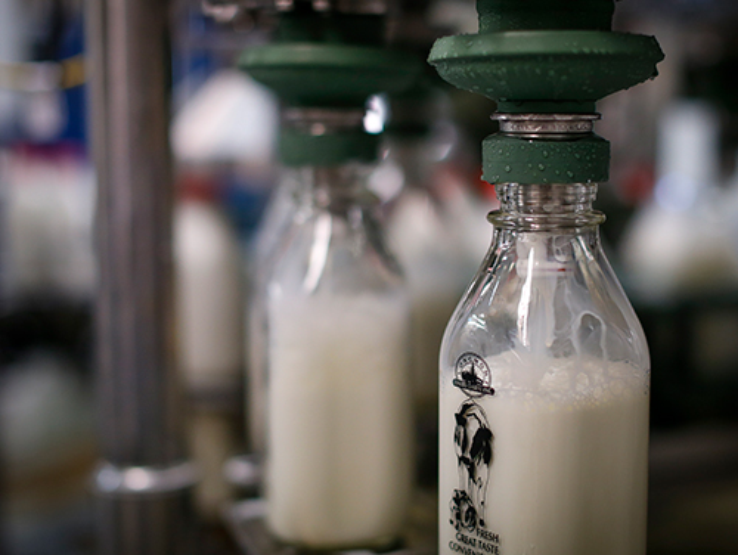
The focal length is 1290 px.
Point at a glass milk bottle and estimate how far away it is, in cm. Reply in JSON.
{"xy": [337, 372], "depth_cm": 75.3}
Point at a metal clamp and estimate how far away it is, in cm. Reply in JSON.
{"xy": [546, 124], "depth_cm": 59.4}
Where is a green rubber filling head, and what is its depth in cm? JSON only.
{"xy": [545, 68], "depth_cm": 56.7}
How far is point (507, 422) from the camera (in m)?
0.607
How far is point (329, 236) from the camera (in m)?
0.780
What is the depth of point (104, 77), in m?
0.772
